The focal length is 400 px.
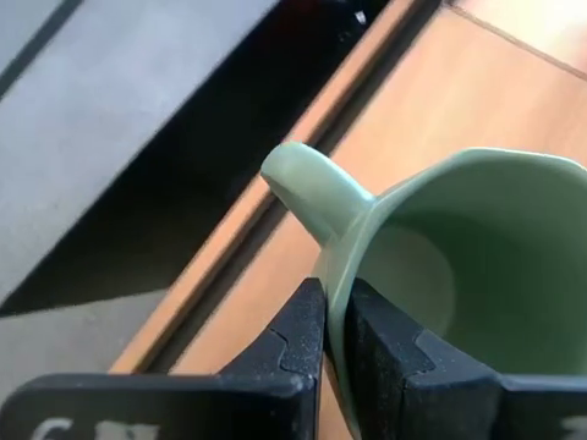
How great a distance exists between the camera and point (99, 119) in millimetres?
1146

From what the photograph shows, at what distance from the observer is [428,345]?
0.223 feet

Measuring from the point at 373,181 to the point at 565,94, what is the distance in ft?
0.368

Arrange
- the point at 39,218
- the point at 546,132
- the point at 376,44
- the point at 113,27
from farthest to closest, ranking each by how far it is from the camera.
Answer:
1. the point at 113,27
2. the point at 39,218
3. the point at 376,44
4. the point at 546,132

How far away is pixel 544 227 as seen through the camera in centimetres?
12.2

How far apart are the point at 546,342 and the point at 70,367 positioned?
1130 millimetres

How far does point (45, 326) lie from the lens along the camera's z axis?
1.024 meters

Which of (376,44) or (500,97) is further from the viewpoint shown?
(376,44)

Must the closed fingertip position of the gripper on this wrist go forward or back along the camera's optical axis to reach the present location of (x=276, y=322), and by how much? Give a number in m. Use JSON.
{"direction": "back", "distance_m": 0.032}

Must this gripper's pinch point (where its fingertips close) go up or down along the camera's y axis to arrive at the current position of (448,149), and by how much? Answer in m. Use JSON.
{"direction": "up", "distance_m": 0.057}

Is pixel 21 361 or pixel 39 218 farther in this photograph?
pixel 39 218

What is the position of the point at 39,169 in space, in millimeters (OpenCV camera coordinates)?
(-730, -146, 1130)

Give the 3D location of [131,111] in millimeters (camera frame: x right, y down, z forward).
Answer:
(-468, -312, 1141)

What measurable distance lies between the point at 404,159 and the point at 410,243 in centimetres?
7.4

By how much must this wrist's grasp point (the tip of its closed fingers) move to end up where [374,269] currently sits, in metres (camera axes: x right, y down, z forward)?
(0.020, -0.002, 0.036)

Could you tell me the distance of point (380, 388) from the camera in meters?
0.070

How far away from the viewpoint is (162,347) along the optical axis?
0.731ft

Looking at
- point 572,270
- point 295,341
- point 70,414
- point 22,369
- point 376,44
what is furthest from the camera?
point 22,369

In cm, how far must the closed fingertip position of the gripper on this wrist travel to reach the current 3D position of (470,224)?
6.0

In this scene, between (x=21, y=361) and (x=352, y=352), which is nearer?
(x=352, y=352)

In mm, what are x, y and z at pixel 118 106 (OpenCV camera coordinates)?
(-510, -329, 1149)

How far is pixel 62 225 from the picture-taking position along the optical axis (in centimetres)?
108.6

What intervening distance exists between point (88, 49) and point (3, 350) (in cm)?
88.9

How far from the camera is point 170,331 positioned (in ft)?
0.734

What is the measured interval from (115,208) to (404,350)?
1.426 feet

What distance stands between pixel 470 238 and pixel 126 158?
44.13 inches

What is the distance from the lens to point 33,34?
4.026 ft
